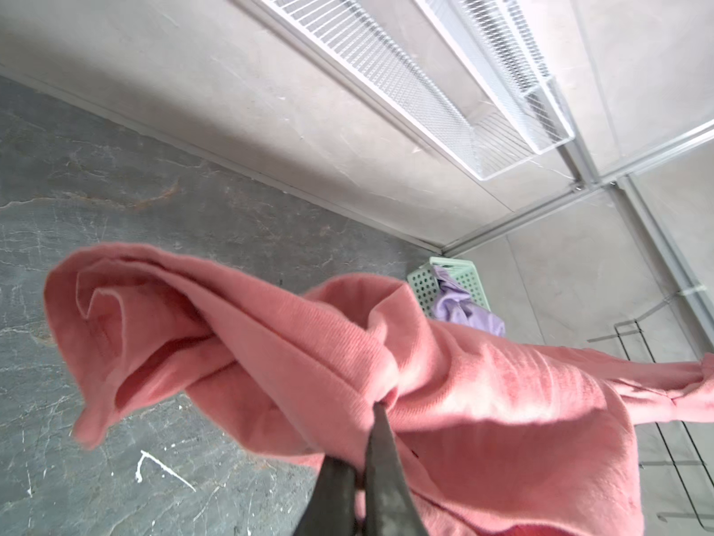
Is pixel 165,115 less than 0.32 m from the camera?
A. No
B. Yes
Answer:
A
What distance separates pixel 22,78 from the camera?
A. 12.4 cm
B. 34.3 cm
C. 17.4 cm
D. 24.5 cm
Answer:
B
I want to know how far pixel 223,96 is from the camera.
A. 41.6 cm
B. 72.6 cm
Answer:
A
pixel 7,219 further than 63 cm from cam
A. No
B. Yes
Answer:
A
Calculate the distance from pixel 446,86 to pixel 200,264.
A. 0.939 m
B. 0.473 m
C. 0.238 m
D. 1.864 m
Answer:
B
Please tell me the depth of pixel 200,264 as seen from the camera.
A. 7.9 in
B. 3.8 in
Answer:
B
